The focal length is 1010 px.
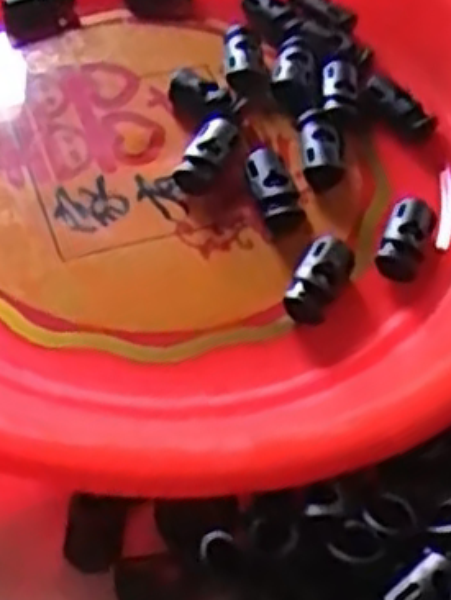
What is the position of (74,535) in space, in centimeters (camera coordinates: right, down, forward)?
(-3.7, 5.8, 24.4)

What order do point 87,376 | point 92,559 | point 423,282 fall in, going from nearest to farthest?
point 92,559 < point 87,376 < point 423,282

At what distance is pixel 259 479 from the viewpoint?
23.9cm

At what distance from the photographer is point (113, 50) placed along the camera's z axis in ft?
1.18

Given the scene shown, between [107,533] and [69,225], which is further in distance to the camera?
[69,225]

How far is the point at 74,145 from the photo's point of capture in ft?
1.08

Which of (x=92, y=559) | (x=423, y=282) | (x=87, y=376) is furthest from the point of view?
(x=423, y=282)

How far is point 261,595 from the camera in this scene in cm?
23.4

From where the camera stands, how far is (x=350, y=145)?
1.098 ft

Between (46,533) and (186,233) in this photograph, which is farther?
(186,233)

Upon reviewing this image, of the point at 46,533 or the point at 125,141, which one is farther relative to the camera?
the point at 125,141

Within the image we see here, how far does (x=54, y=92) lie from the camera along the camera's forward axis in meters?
0.34

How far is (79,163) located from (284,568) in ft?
0.51

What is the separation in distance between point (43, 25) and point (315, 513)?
0.22 m

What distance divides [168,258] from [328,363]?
0.06 meters

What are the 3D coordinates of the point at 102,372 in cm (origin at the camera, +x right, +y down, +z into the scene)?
(-3.5, 2.1, 28.0)

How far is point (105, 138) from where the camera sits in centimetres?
33.3

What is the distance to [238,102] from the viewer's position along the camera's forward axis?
0.34 metres

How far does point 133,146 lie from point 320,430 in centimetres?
12.6

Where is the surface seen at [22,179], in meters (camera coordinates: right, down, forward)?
(-0.065, -0.039, 0.320)

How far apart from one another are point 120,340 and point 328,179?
89 mm

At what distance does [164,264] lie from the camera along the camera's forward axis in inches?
11.85

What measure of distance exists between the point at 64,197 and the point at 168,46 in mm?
83
